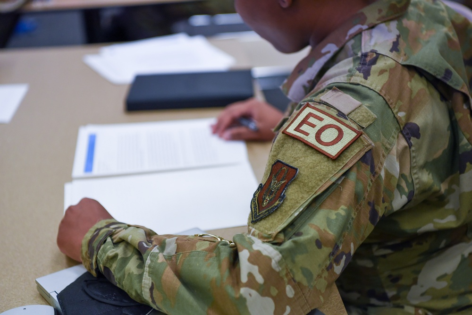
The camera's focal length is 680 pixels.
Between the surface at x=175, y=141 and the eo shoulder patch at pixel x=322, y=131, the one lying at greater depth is the surface at x=175, y=141.
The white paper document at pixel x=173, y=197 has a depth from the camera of 101.4 cm.
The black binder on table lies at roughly 130.5 cm from the camera.
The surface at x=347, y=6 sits 92.5 cm from the camera.
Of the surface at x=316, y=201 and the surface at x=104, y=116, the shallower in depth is the surface at x=316, y=201.
